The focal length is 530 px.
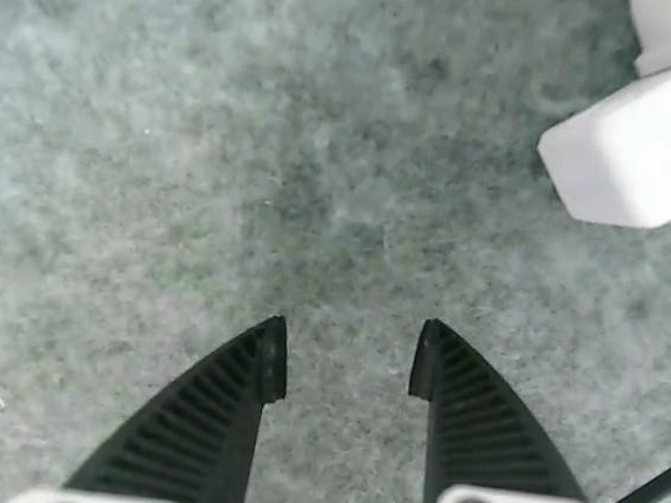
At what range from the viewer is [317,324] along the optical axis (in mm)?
132

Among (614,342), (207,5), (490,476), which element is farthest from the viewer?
(614,342)

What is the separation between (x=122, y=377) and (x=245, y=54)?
0.280ft

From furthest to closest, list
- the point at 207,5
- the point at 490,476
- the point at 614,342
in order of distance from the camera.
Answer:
1. the point at 614,342
2. the point at 207,5
3. the point at 490,476

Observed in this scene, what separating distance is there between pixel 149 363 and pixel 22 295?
3.5 centimetres

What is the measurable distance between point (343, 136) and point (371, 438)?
0.08 metres

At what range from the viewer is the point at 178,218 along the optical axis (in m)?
0.12

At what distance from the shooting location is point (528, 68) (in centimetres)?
11.4

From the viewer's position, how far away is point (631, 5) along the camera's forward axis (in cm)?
10.8

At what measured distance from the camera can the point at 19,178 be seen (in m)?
0.12

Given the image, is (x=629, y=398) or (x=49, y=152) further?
(x=629, y=398)

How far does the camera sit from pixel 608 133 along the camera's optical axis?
90 mm

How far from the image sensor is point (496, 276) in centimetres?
12.9

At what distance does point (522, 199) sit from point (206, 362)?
0.08 m

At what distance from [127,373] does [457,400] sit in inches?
3.29

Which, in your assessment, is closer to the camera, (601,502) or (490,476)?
(490,476)

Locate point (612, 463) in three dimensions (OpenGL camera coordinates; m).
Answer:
(0.074, -0.056, -0.146)

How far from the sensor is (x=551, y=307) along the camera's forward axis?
13.1 cm

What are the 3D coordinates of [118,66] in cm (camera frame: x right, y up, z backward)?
(-4.6, 3.9, -11.2)

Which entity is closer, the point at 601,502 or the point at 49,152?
the point at 49,152

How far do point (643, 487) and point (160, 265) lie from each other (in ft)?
0.46

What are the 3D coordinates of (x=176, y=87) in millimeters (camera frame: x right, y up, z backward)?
(-34, 35, -113)

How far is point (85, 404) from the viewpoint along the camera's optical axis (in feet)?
0.45
